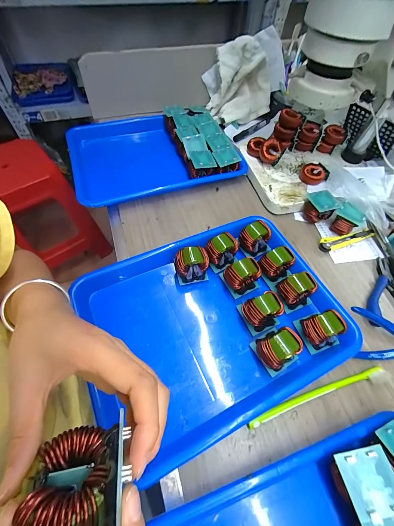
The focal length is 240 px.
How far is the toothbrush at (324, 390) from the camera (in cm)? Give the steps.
Edge pixels: (248, 423), (387, 373)
Actual span parallel to the image plane: about 17.7 cm
Span in pixels = sqrt((387 - 248)^2 + (423 - 373)^2) = 148 px
Distance from the camera = focal length * actual span / span in pixels = 240 * 17.7 / 148 = 28.7 cm
